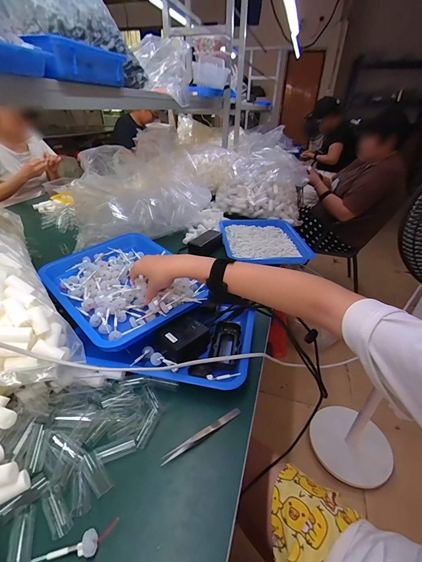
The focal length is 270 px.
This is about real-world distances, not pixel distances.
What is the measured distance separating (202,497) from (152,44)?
119.7 centimetres

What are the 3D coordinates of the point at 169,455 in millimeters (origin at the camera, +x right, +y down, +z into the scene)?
(-56, 233, 365)

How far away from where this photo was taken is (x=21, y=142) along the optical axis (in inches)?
55.26

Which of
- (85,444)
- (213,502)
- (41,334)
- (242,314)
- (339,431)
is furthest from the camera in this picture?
(339,431)

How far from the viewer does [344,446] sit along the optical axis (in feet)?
3.50

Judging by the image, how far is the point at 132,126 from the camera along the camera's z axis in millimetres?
2382

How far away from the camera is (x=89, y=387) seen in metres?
0.44

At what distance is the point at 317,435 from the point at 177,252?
0.88 metres

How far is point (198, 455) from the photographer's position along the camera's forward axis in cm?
36.7

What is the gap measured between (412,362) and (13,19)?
41.48 inches

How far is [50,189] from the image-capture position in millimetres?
1347

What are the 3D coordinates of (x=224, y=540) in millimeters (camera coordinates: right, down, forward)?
(14, 277, 292)

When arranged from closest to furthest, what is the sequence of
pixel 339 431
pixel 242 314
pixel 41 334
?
1. pixel 41 334
2. pixel 242 314
3. pixel 339 431

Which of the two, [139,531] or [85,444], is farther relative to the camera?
[85,444]

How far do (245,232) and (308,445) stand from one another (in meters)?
0.86

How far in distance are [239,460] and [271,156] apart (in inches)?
50.34

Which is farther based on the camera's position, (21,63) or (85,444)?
(21,63)

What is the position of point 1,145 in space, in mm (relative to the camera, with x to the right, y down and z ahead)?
(-1018, -661, 1332)

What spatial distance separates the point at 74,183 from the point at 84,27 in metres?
0.42

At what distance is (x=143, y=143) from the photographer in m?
1.04

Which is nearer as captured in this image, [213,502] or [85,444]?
[213,502]

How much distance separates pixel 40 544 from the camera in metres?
0.29

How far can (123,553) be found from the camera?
0.29 m
